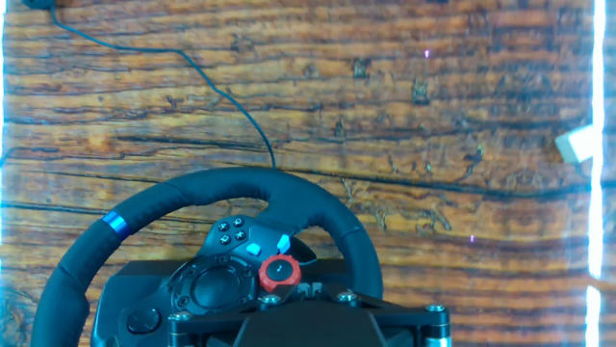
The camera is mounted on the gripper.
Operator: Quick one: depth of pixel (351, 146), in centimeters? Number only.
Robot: 53.2
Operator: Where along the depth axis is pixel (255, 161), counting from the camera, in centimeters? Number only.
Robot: 53.5
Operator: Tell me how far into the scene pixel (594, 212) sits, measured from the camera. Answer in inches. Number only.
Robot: 20.7
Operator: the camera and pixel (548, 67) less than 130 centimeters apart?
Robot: Yep.
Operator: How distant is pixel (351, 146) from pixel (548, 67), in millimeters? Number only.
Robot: 253
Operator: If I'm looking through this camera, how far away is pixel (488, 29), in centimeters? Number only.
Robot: 52.7
